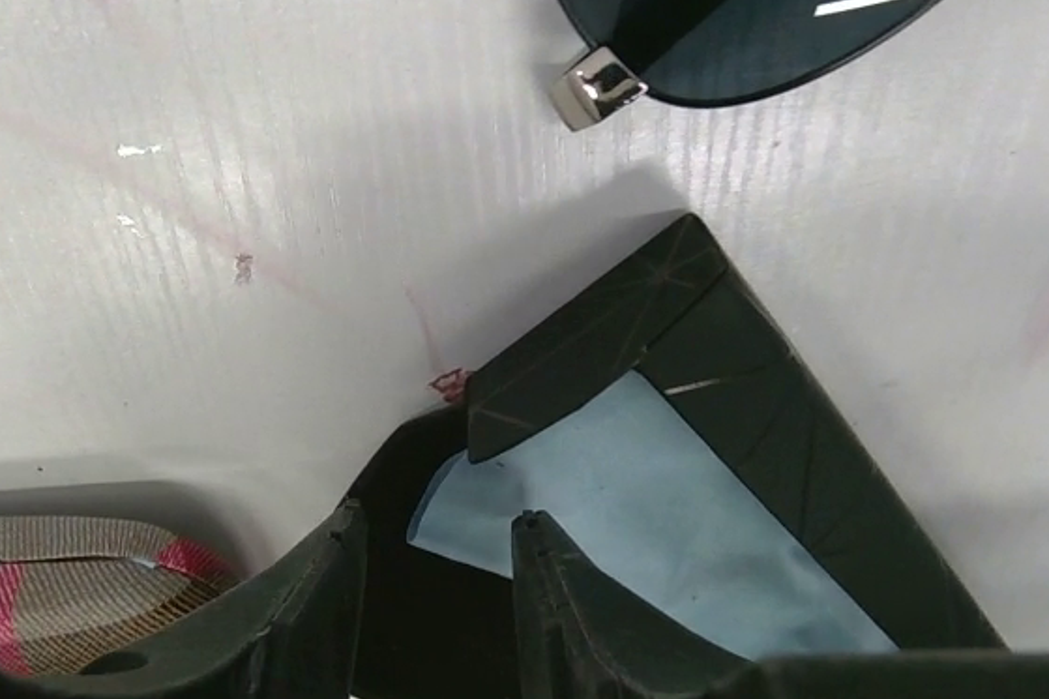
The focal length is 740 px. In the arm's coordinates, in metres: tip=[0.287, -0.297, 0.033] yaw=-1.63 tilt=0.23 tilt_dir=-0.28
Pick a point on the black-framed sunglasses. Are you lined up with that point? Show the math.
Black-framed sunglasses: at (752, 30)
Spot straight below the gripper: (443, 517)
Offset right in the picture ≈ 0.044 m
Offset up in the picture ≈ 0.090 m
Picture right, in the arm's axes = (cos(yaw), sin(yaw)) = (cos(-1.63), sin(-1.63)) = (-0.059, -0.998)
Picture up, in the arm's axes = (-sin(yaw), cos(yaw)) = (0.998, -0.059)
Move = offset right × picture right + offset up × picture up = 0.044 × (-0.059, -0.998) + 0.090 × (0.998, -0.059) = (0.087, -0.049) m
New position = tip + move = (0.287, -0.297) + (0.087, -0.049) = (0.374, -0.346) m
Distance to move = √(0.087² + (-0.049)²) = 0.100 m
Lined up (within 0.02 m)? 0.100 ≥ 0.02, so no
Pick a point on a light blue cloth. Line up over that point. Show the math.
Light blue cloth: at (658, 518)
Spot straight below the gripper: (443, 517)
Offset right in the picture ≈ 0.046 m
Offset up in the picture ≈ -0.005 m
Picture right, in the arm's axes = (cos(yaw), sin(yaw)) = (cos(-1.63), sin(-1.63)) = (-0.059, -0.998)
Picture up, in the arm's axes = (-sin(yaw), cos(yaw)) = (0.998, -0.059)
Move = offset right × picture right + offset up × picture up = 0.046 × (-0.059, -0.998) + (-0.005) × (0.998, -0.059) = (-0.008, -0.046) m
New position = tip + move = (0.287, -0.297) + (-0.008, -0.046) = (0.279, -0.343) m
Distance to move = √((-0.008)² + (-0.046)²) = 0.047 m
Lined up to begin with (within 0.02 m)? 0.047 ≥ 0.02, so no
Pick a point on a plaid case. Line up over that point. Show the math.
Plaid case: at (21, 581)
Spot straight below the gripper: (443, 517)
Offset right in the picture ≈ -0.083 m
Offset up in the picture ≈ -0.003 m
Picture right, in the arm's axes = (cos(yaw), sin(yaw)) = (cos(-1.63), sin(-1.63)) = (-0.059, -0.998)
Picture up, in the arm's axes = (-sin(yaw), cos(yaw)) = (0.998, -0.059)
Move = offset right × picture right + offset up × picture up = -0.083 × (-0.059, -0.998) + (-0.003) × (0.998, -0.059) = (0.002, 0.083) m
New position = tip + move = (0.287, -0.297) + (0.002, 0.083) = (0.289, -0.214) m
Distance to move = √(0.002² + 0.083²) = 0.083 m
Lined up to begin with (within 0.02 m)? 0.083 ≥ 0.02, so no
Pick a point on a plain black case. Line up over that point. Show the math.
Plain black case: at (808, 443)
Spot straight below the gripper: (443, 517)
Offset right in the picture ≈ 0.062 m
Offset up in the picture ≈ 0.030 m
Picture right, in the arm's axes = (cos(yaw), sin(yaw)) = (cos(-1.63), sin(-1.63)) = (-0.059, -0.998)
Picture up, in the arm's axes = (-sin(yaw), cos(yaw)) = (0.998, -0.059)
Move = offset right × picture right + offset up × picture up = 0.062 × (-0.059, -0.998) + 0.030 × (0.998, -0.059) = (0.026, -0.064) m
New position = tip + move = (0.287, -0.297) + (0.026, -0.064) = (0.313, -0.361) m
Distance to move = √(0.026² + (-0.064)²) = 0.069 m
Lined up to begin with (within 0.02 m)? 0.069 ≥ 0.02, so no
